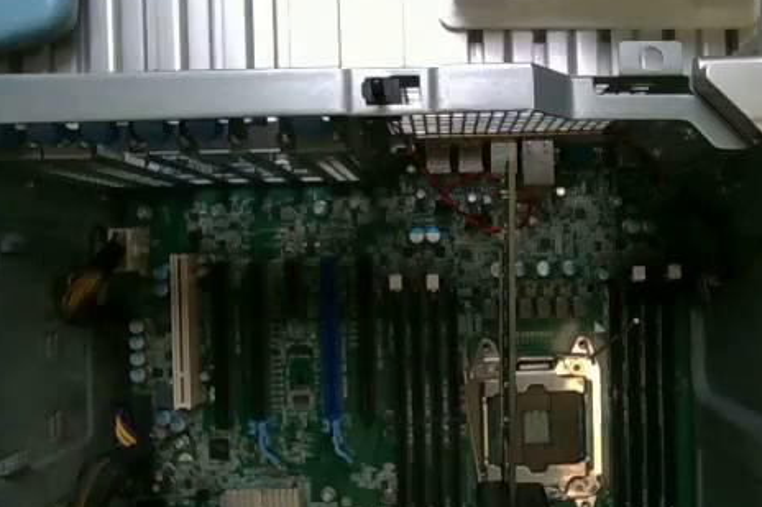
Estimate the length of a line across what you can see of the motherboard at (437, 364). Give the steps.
True size ≈ 32.1 cm
Opposite edges: (132, 385), (686, 348)
Apparent size = √((686 - 132)² + (385 - 348)²) = 555 px
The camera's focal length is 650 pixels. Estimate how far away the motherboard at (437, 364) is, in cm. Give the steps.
Distance from the camera = focal length × true size / apparent size = 650 × 32.1 / 555 = 37.6 cm
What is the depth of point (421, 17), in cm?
39.5
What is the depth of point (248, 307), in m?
0.370
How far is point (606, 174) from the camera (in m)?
0.380
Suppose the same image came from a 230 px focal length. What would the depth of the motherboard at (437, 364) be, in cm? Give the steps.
Distance from the camera = focal length × true size / apparent size = 230 × 32.1 / 555 = 13.3 cm
